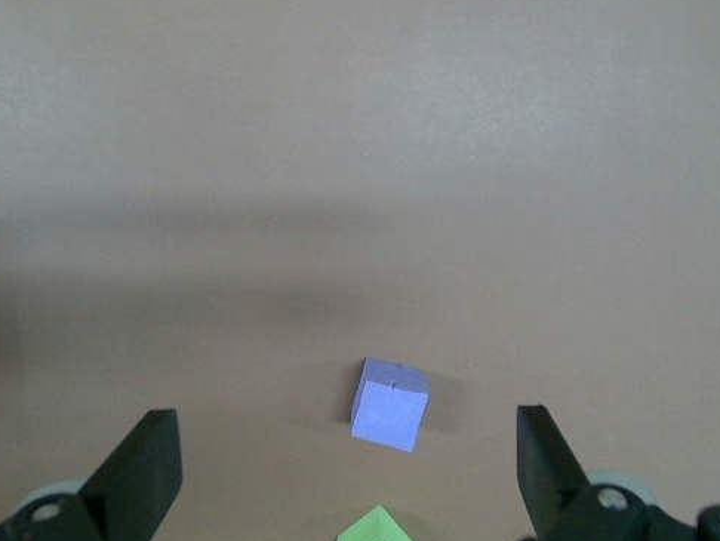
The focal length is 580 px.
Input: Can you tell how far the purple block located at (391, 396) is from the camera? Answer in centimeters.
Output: Roughly 54 cm from the viewpoint.
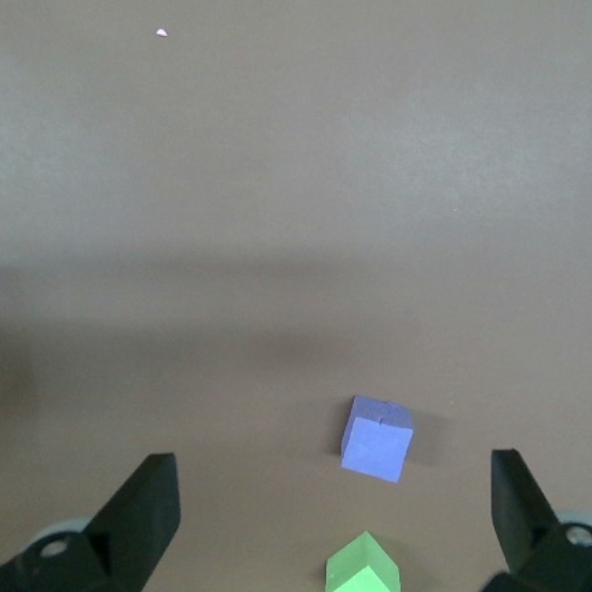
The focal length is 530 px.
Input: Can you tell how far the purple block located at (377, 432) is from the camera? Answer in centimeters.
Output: Roughly 54 cm from the viewpoint.
